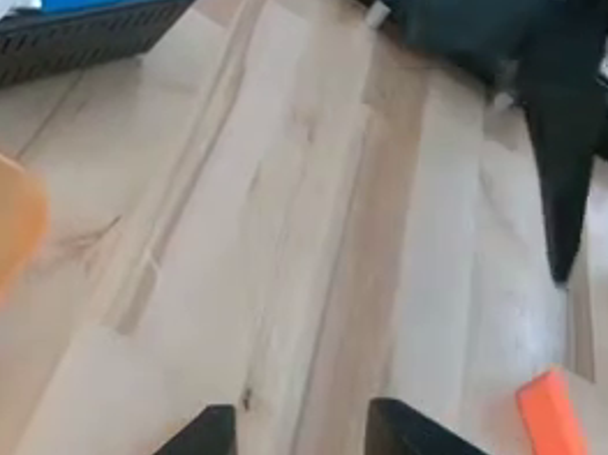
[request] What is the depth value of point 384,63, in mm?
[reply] 510mm.
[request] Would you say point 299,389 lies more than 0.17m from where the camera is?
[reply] Yes.
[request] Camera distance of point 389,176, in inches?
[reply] 17.4in.
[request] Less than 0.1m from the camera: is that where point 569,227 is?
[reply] No.
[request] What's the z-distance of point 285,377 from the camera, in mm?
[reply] 320mm.
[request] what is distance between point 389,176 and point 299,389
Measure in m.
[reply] 0.164m.
